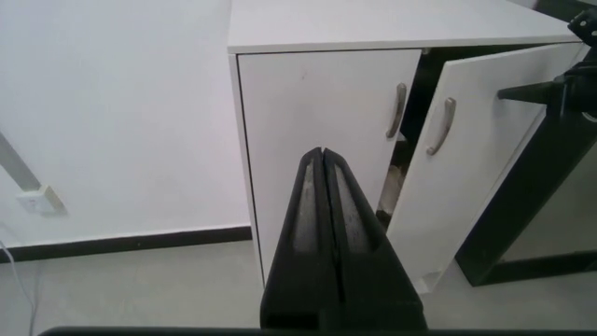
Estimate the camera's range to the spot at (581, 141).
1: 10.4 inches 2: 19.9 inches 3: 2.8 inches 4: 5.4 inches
2: 19.9 inches
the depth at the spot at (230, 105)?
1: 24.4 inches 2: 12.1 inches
1: 24.4 inches
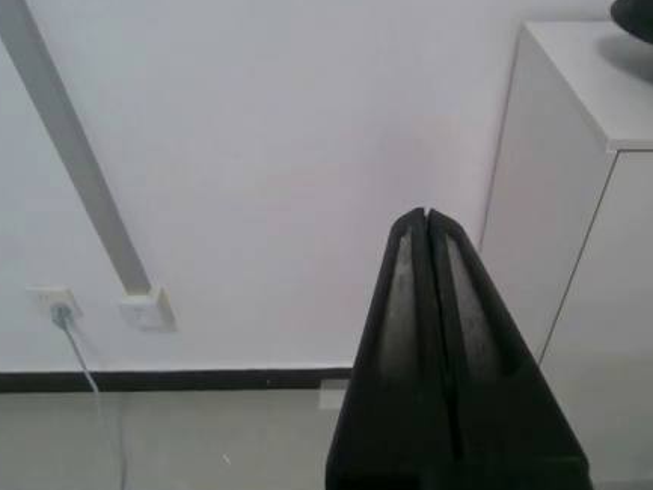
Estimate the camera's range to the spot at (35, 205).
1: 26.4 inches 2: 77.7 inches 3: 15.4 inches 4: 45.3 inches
1: 26.4 inches
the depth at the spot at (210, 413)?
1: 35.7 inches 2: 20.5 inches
1: 35.7 inches
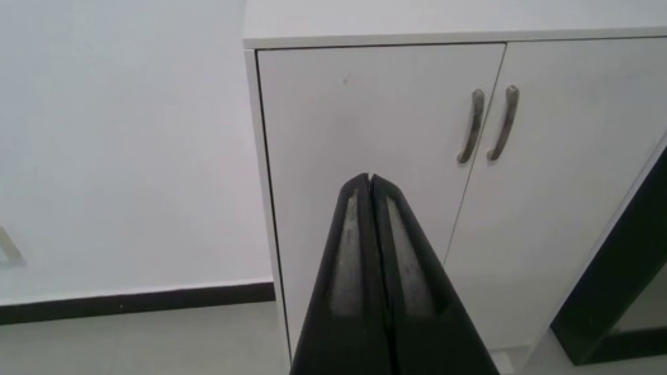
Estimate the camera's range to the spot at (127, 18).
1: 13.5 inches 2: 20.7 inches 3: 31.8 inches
2: 20.7 inches
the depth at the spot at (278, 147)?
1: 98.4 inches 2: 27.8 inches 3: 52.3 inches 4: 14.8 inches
4: 14.8 inches
